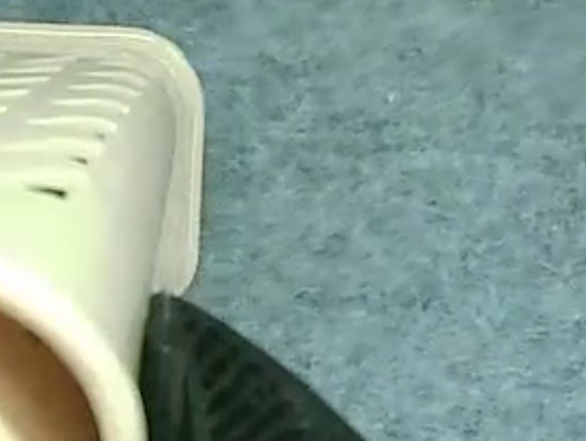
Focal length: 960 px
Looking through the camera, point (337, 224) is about 26.8 centimetres away.
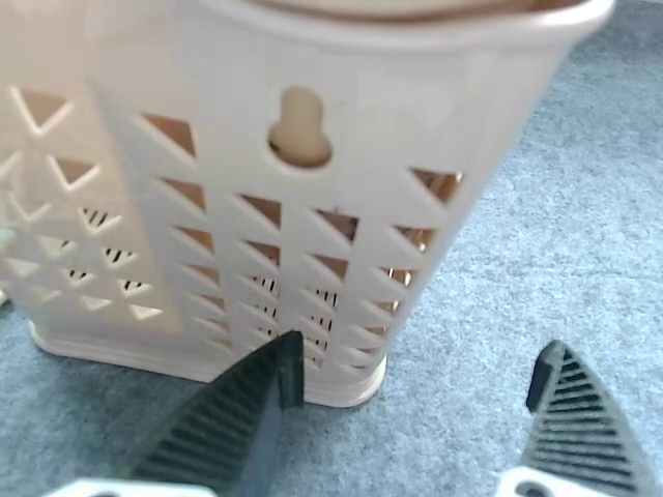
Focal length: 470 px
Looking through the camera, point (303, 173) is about 8.4 centimetres away.
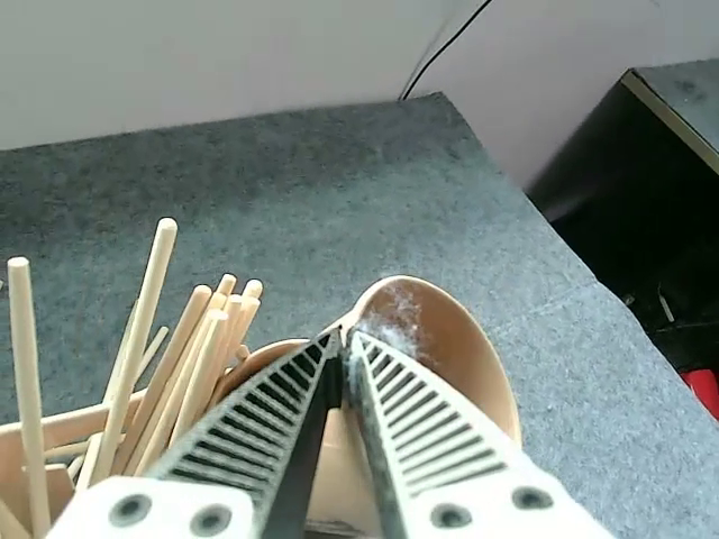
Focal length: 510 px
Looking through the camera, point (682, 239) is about 126.3 centimetres away.
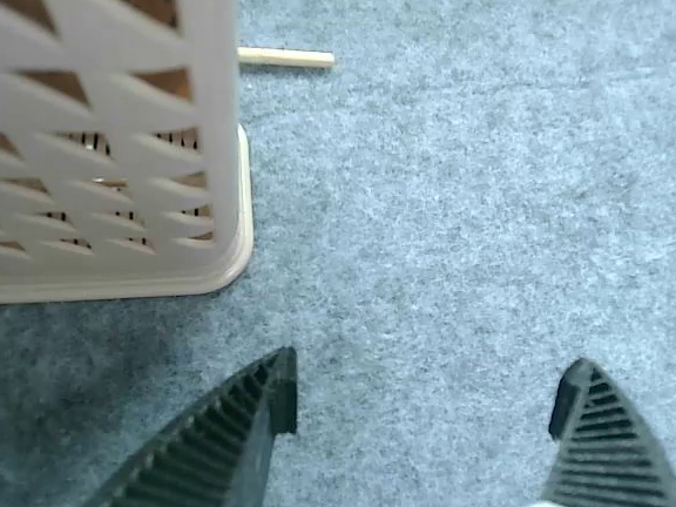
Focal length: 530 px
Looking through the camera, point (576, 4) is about 25.0 centimetres away.
